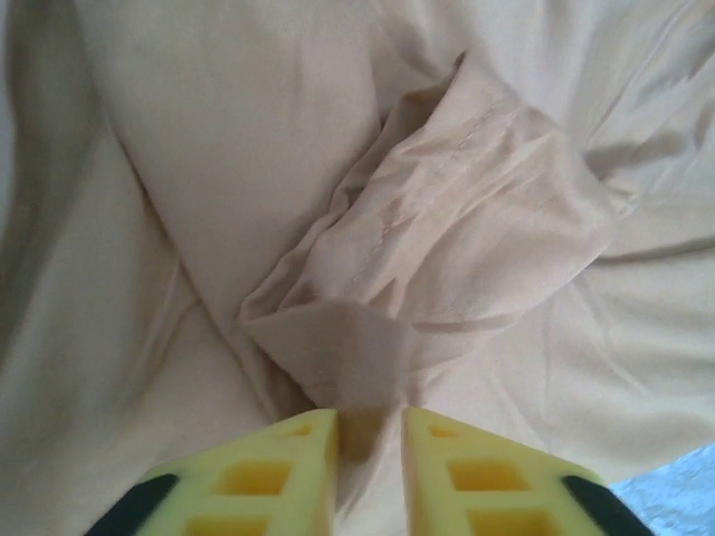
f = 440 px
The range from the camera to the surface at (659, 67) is 181 mm.
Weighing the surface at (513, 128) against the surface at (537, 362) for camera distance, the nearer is the surface at (513, 128).
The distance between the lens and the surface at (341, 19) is 125 mm.
